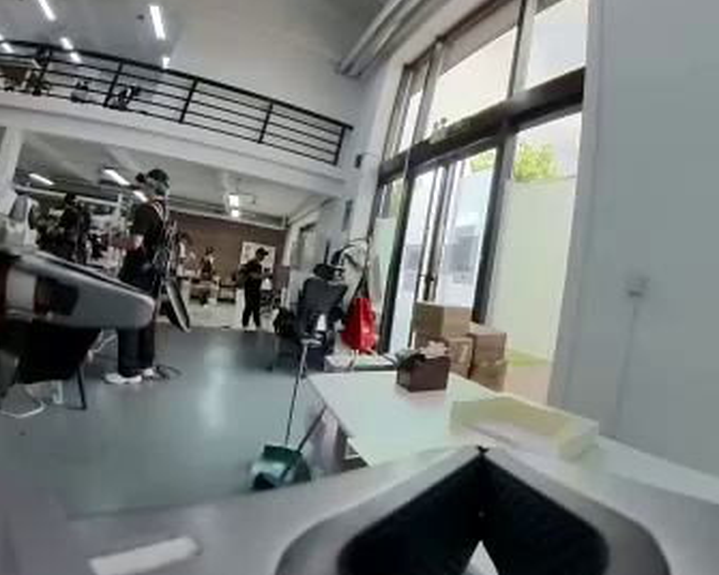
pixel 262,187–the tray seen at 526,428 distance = 6.11 metres.
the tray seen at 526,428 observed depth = 0.73 metres.
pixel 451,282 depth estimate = 2.79 metres.
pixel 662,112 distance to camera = 0.91 metres.
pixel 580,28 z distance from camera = 1.67 metres.
